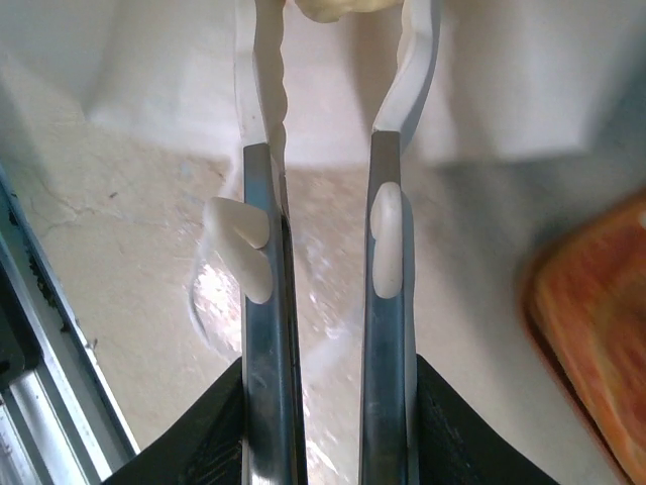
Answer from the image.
I need to line up with the orange bread at [583, 288]. How far sideways? A rough figure will do. Don't use digits.
=> four inches right
I need the approach-axis distance from the fingertips to the orange bread at [583, 288]. A rough figure will do. Don't use digits.
=> three inches
